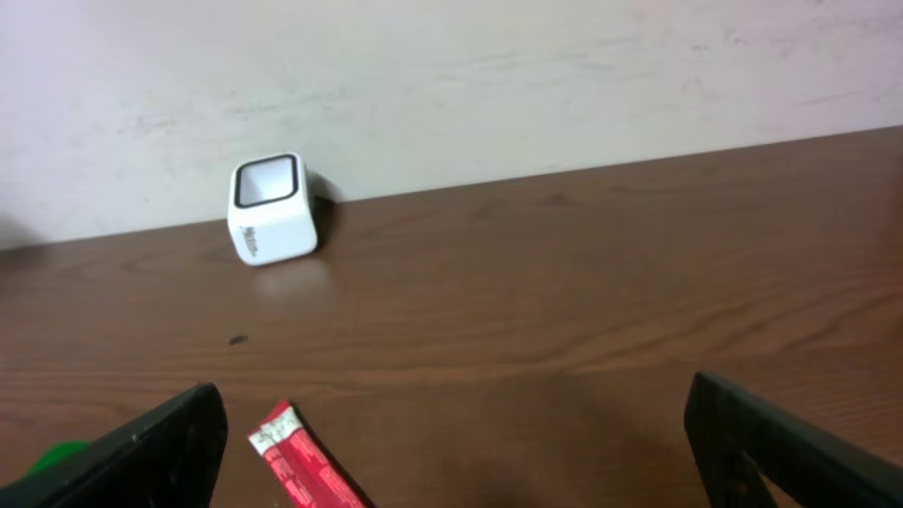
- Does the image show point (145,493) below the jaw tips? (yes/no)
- yes
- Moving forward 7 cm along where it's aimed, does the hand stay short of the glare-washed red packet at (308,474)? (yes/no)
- yes
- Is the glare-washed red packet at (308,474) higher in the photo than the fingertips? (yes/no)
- no
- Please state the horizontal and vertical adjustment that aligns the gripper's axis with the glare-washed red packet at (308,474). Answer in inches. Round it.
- left: 3 in; down: 6 in
